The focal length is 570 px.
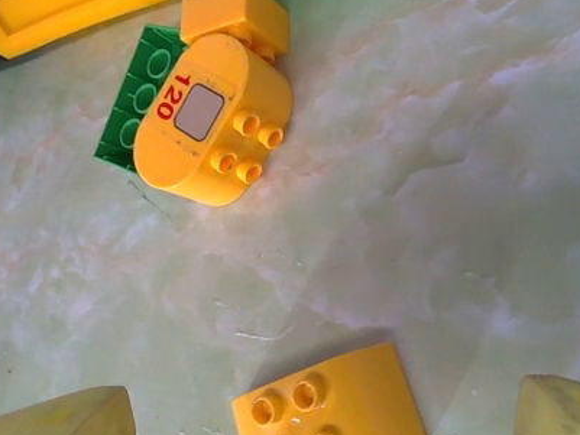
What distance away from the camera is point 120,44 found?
29.0cm

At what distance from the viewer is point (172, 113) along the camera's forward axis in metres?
0.21

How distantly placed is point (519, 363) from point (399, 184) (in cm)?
6.9

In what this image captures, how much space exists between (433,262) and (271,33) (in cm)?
10.9

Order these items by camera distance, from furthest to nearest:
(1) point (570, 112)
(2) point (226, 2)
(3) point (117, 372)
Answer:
(3) point (117, 372) > (2) point (226, 2) > (1) point (570, 112)

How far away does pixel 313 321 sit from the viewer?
0.666 ft

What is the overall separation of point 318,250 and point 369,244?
0.79 inches

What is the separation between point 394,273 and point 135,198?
0.13 m

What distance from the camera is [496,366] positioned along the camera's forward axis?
0.549 ft

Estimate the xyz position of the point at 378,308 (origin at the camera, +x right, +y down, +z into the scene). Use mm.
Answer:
(30, 31, 191)

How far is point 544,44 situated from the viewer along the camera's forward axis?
17.6 cm

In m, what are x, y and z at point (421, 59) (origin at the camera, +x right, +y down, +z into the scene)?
(0.047, -0.057, 0.198)

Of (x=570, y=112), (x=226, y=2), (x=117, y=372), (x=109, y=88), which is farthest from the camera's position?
(x=109, y=88)

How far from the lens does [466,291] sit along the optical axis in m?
0.18

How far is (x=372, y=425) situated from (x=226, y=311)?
0.08m

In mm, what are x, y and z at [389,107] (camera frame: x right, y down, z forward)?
(36, -40, 202)

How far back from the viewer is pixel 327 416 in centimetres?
17.2

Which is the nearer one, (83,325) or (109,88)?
(83,325)

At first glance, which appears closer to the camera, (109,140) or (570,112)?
(570,112)

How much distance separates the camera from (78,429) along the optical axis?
3.06 inches

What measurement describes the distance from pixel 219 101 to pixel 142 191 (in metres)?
0.08

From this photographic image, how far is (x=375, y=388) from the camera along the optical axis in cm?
17.4

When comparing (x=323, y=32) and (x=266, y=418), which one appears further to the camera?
(x=323, y=32)
